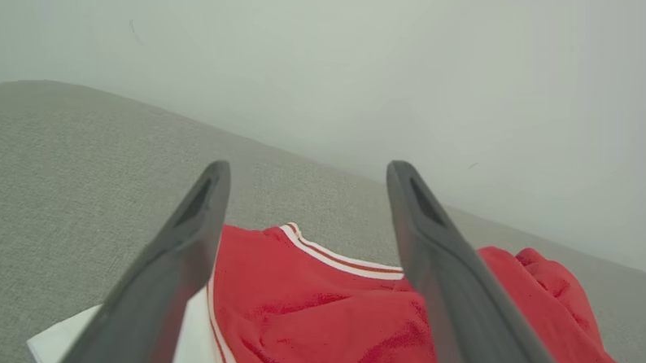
If I'm looking through this camera, how far away is the spot at pixel (x=642, y=273) (mm)? Tell me briefly.
Roughly 575 mm from the viewpoint.
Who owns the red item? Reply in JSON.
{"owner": null, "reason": "can't be told from the photo"}
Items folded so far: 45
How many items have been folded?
45 items
What is the distance between the spot at pixel (x=247, y=116) and the garment near (x=337, y=339), measured point to point (mm)? Answer in a sentence.
The distance is about 424 mm.
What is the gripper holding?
The gripper's fingers are open and don't appear to be holding anything.
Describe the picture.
Two dark gripper fingers reach toward a crumpled red cloth item with white trim, lying on a grey surface in front of a pale wall.
